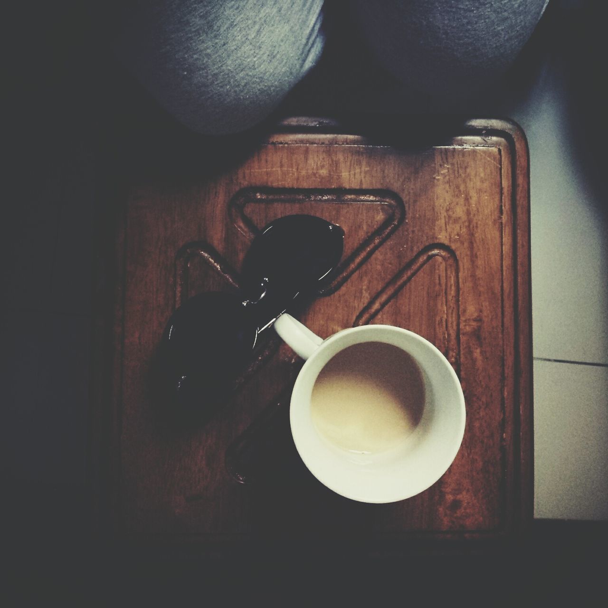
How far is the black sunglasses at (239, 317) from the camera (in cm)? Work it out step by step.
Edges: (322, 218), (158, 398)
Physical size ≈ 23.0 cm
Size in the image = √((322 - 158)² + (398 - 218)²) = 244 px
Focal length ≈ 450 px
Depth = focal length × physical size / size in the image = 450 × 23.0 / 244 = 42.4 cm
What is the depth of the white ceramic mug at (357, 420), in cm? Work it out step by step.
Edges: (289, 408), (465, 408)
Physical size ≈ 13.9 cm
Size in the image = 465 - 289 = 176 px
Depth = focal length × physical size / size in the image = 450 × 13.9 / 176 = 35.5 cm
